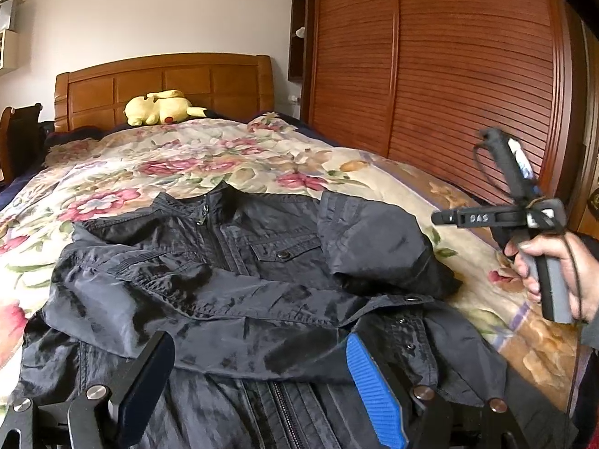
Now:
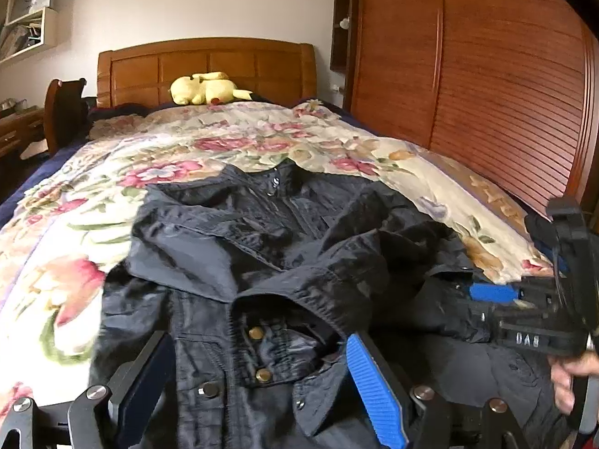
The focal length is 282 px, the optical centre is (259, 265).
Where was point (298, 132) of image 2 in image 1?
[249, 148]
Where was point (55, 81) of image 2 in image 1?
[8, 109]
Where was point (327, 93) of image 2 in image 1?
[285, 105]
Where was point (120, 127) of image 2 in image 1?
[75, 152]
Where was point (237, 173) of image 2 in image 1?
[169, 202]
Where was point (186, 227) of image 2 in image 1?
[100, 271]
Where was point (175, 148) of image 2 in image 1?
[120, 175]
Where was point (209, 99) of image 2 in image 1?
[162, 119]
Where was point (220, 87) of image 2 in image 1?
[174, 105]
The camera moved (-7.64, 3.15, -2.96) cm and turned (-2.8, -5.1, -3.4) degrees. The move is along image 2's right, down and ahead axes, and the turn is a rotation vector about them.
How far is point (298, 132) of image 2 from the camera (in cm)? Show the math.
Same point in image 1: (249, 148)
Lens distortion: too large to triangulate
Estimated depth ≈ 100.4 cm
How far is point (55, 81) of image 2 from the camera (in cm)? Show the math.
Same point in image 1: (8, 109)
Lens distortion: too large to triangulate
Estimated depth ≈ 71.3 cm
